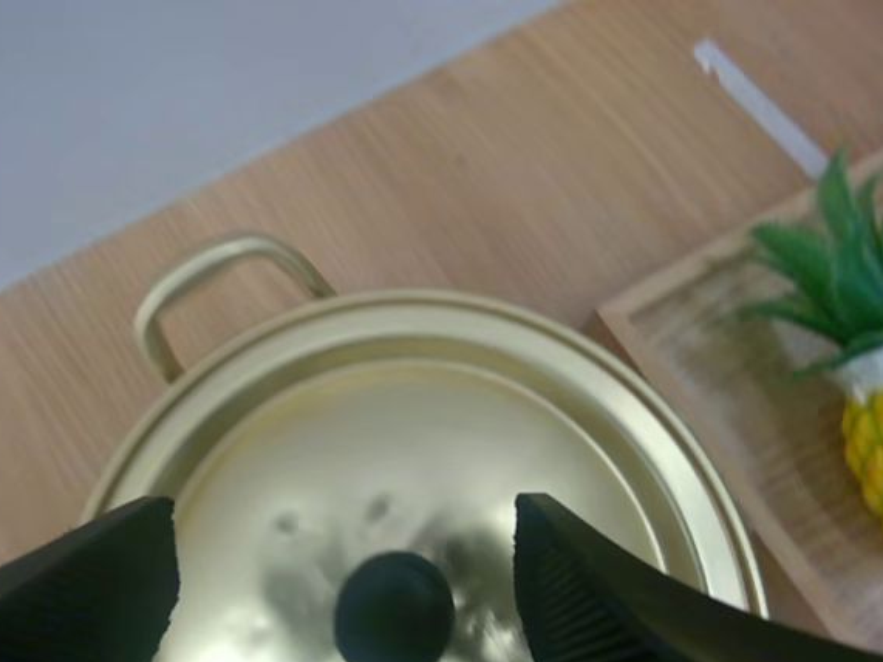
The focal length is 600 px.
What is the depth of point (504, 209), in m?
0.26
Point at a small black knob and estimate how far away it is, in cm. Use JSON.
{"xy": [395, 611], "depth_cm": 12.5}
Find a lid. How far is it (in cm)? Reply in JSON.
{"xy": [364, 426], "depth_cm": 16.6}
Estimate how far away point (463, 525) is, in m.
0.15
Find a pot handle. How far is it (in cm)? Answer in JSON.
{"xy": [231, 248], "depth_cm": 16.1}
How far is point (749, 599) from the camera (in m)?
0.14
